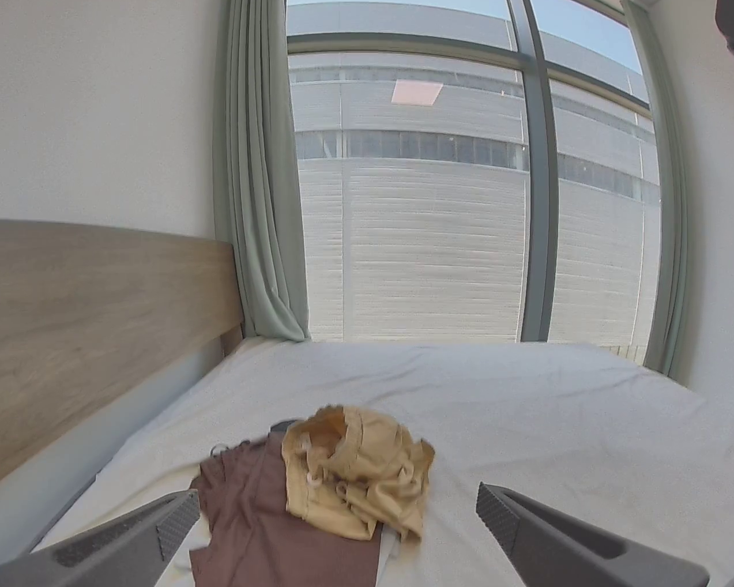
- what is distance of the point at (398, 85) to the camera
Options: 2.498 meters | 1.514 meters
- 1.514 meters
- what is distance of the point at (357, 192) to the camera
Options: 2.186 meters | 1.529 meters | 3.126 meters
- 1.529 meters
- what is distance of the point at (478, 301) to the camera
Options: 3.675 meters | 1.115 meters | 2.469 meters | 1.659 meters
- 1.659 meters
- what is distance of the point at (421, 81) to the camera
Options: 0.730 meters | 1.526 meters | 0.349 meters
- 1.526 meters
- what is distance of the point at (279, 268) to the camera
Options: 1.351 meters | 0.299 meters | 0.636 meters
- 1.351 meters
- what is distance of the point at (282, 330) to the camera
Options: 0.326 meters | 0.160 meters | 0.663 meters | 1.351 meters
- 1.351 meters
